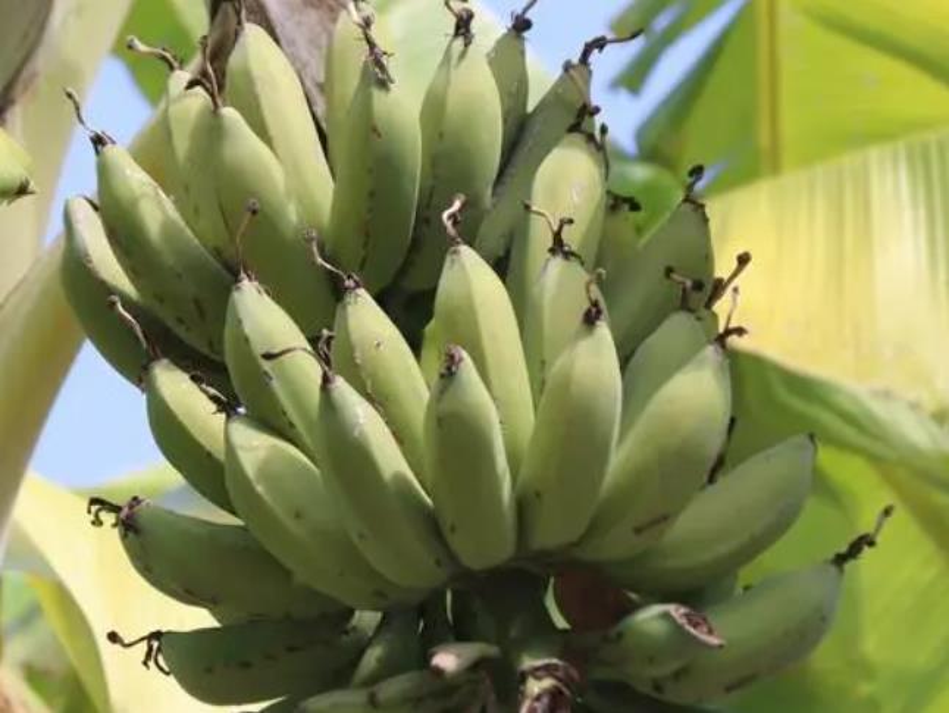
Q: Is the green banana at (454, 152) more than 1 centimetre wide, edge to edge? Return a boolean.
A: True
